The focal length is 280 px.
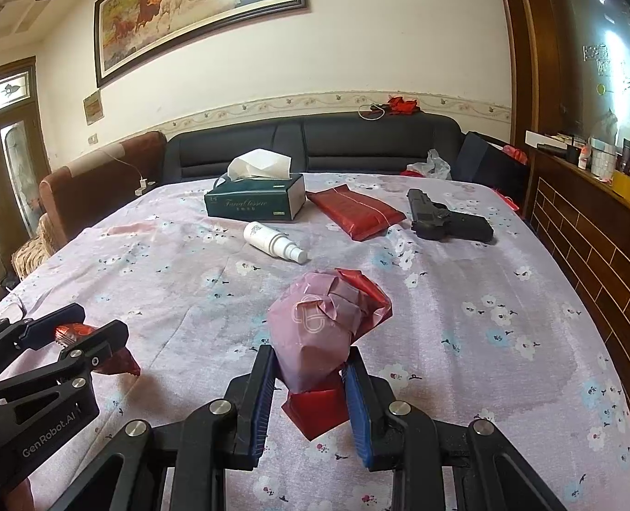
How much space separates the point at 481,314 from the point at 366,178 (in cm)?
40.9

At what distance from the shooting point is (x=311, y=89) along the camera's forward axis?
1.462m

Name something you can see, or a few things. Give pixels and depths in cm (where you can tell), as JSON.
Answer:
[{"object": "black sofa", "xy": [320, 146], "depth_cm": 137.0}, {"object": "cream wall", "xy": [357, 45], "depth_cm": 126.2}, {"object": "brick-patterned counter", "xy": [606, 257]}, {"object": "framed horse painting", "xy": [201, 3]}]

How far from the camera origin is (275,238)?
0.322 meters

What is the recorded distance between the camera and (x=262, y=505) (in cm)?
10.7

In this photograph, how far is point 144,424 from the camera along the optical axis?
0.194 ft

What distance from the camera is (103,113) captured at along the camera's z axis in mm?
1771

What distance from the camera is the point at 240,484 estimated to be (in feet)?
0.384

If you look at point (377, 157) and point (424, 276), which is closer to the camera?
point (424, 276)

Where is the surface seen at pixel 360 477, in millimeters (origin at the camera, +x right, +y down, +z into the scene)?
(27, 122, 120)

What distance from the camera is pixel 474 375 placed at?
0.555 ft

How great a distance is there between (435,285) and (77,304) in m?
0.308

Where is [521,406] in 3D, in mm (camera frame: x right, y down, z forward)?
(147, 101, 138)

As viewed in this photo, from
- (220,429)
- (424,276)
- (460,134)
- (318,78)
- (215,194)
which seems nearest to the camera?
(220,429)

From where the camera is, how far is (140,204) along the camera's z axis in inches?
23.59

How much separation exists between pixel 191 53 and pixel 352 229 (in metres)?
1.955

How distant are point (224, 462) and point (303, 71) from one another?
1.776m

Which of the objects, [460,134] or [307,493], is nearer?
[307,493]
